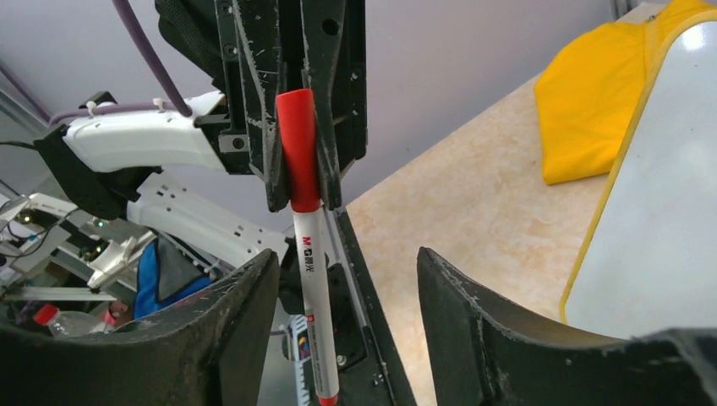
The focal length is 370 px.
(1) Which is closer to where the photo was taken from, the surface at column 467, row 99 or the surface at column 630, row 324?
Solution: the surface at column 630, row 324
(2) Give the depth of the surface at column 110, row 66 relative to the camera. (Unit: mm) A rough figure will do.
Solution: 606 millimetres
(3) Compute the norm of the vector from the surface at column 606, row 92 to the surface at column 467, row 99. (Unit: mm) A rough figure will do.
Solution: 303 millimetres
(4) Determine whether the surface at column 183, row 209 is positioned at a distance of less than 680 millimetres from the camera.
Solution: yes
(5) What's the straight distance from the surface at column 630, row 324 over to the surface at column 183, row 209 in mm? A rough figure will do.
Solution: 475 millimetres
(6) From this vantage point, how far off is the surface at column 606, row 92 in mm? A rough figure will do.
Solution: 510 millimetres
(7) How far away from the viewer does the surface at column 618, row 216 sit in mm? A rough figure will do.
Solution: 292 millimetres
